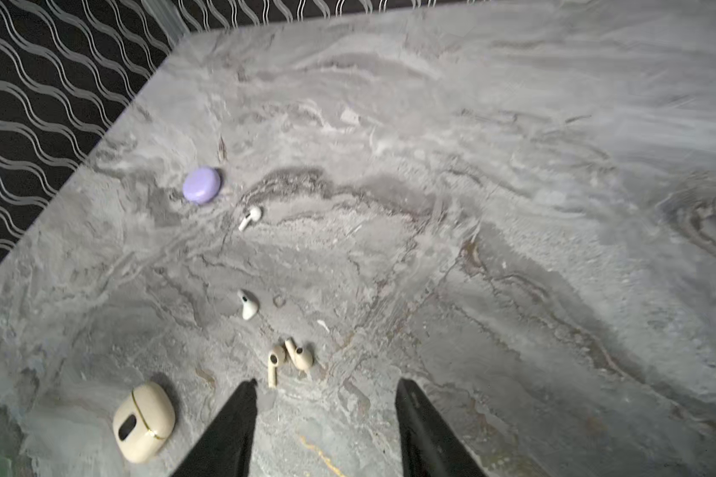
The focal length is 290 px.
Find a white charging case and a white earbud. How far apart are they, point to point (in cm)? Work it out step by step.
White charging case: pixel (146, 416), depth ~ 23.7 cm
White earbud: pixel (253, 215), depth ~ 32.5 cm
Difference across the image ~ 17.5 cm
Depth difference = 32.5 - 23.7 = 8.8 cm
Distance = sqrt(difference across the image**2 + depth difference**2) = sqrt(17.5**2 + 8.8**2) = 19.6 cm
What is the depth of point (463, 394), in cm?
20.5
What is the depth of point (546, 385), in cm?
19.4
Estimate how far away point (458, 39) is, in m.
0.379
